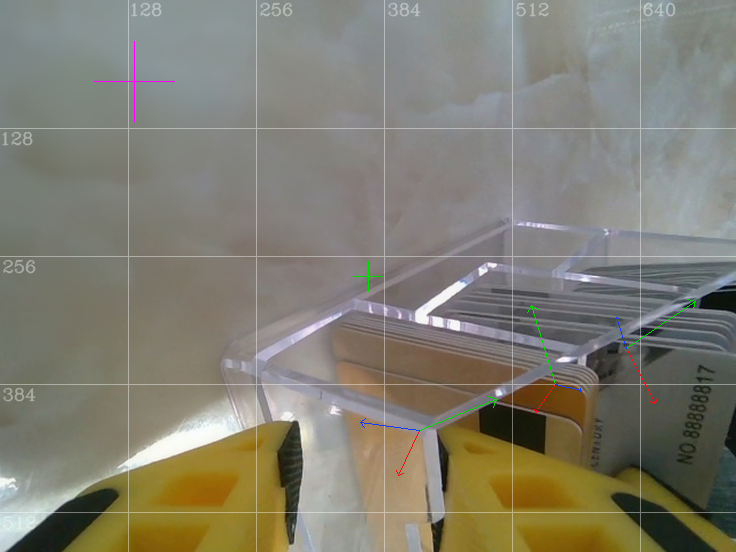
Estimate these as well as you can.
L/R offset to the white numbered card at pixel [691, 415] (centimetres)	6.4 to the right
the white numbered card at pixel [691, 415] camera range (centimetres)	8.7
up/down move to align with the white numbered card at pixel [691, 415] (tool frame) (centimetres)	1.0 up
